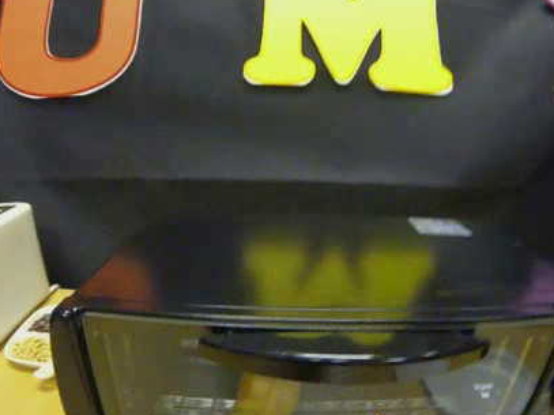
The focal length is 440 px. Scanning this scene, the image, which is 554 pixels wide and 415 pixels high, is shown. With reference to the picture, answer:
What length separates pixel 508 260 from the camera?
0.936ft

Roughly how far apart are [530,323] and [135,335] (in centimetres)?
20.8

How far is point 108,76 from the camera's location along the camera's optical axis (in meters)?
0.643

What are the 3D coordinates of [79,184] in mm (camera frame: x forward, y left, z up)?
(661, 323, 48)

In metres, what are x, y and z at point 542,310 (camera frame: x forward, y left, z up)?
(0.204, -0.149, -0.062)

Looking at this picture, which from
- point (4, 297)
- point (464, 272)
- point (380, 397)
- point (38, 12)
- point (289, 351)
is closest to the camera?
point (289, 351)

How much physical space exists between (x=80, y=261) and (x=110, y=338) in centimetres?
54.1

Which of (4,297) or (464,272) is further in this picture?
(4,297)

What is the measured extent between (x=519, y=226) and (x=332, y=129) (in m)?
0.380

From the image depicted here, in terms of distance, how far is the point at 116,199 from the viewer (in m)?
0.670

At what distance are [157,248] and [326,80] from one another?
1.569 ft

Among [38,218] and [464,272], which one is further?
[38,218]

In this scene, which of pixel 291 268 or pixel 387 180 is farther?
pixel 387 180

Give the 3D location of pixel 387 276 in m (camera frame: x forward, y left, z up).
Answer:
(0.251, -0.066, -0.046)

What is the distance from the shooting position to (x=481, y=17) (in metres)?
0.645

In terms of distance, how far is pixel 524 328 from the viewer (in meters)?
0.199

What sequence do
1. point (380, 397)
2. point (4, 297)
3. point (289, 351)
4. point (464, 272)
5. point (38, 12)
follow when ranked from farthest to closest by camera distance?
point (38, 12)
point (4, 297)
point (464, 272)
point (380, 397)
point (289, 351)

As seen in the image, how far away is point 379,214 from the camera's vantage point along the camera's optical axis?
0.688 metres

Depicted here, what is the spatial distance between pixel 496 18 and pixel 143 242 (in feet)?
2.382

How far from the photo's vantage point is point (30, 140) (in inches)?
25.32

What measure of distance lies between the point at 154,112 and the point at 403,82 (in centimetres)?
40.3

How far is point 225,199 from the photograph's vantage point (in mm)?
679

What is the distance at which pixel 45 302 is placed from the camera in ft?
1.866
